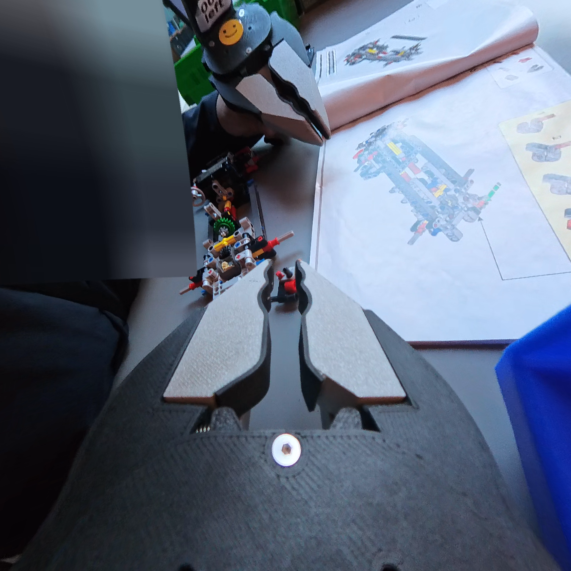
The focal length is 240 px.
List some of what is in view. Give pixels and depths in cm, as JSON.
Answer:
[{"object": "blue box", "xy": [540, 417], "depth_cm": 7.0}, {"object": "booklet", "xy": [432, 216], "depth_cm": 17.1}]

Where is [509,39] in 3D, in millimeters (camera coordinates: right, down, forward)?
(192, -210, 205)

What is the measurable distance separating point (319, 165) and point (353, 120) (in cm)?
7.2

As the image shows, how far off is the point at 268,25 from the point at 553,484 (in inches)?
13.72

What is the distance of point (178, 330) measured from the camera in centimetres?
8.4

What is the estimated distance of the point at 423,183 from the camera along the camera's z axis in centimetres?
18.8

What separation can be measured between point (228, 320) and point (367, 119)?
0.29 meters

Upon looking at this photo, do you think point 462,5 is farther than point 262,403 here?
Yes

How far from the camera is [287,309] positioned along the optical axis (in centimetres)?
19.3

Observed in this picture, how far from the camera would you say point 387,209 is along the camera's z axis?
194mm

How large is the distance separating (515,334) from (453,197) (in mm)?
102

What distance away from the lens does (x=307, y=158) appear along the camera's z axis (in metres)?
0.29

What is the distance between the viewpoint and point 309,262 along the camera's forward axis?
8.17 inches

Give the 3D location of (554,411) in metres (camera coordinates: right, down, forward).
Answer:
(0.077, 0.036, 0.069)

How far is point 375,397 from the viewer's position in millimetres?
64

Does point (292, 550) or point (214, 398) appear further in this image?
point (214, 398)

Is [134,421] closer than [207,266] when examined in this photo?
Yes

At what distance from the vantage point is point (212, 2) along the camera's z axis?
8.45 inches
